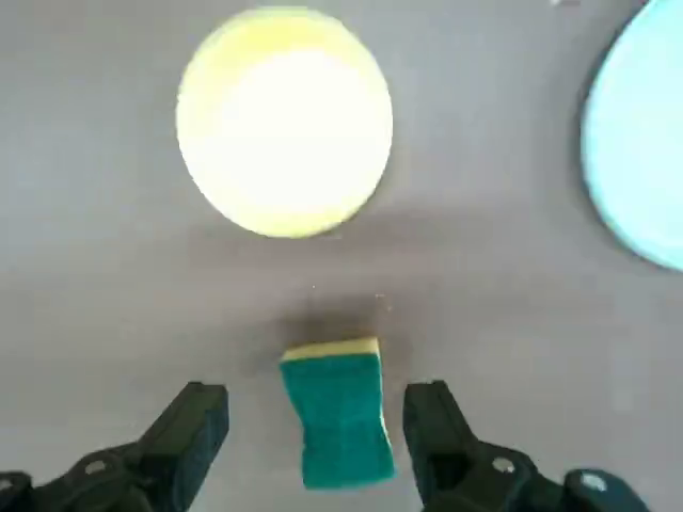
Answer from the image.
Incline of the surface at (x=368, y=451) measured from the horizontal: 5 degrees
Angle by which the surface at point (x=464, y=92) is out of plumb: 90 degrees
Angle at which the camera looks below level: 77 degrees
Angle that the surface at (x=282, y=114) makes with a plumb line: 82 degrees
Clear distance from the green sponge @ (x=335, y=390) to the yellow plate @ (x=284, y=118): 0.075 metres
